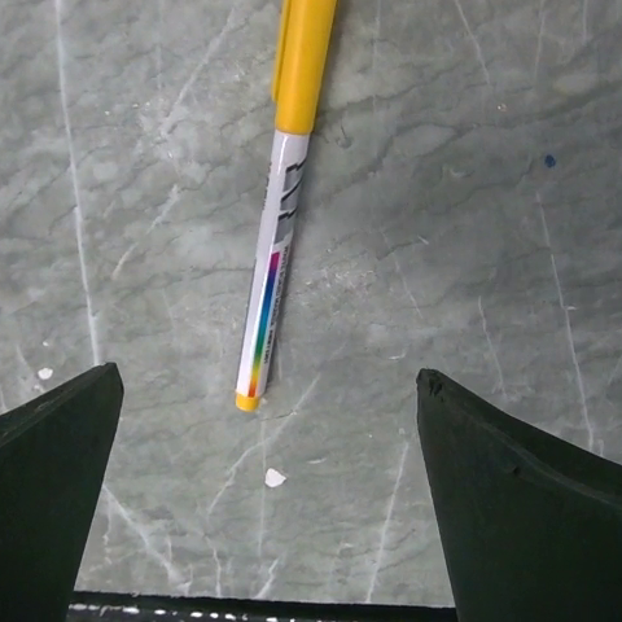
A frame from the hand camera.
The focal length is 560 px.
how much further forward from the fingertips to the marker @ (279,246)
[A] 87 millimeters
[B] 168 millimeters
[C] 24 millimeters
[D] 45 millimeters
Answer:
D
